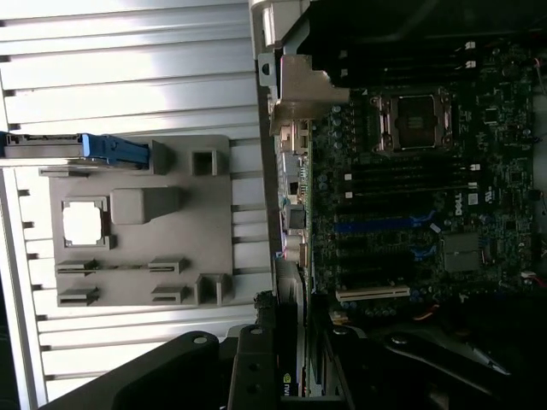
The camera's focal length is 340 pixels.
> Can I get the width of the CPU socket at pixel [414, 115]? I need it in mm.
around 84 mm
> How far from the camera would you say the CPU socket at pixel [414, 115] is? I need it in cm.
around 38.7 cm
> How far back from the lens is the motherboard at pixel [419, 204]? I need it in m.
around 0.398 m
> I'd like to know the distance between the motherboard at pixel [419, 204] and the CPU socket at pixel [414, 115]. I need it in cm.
around 10.4 cm
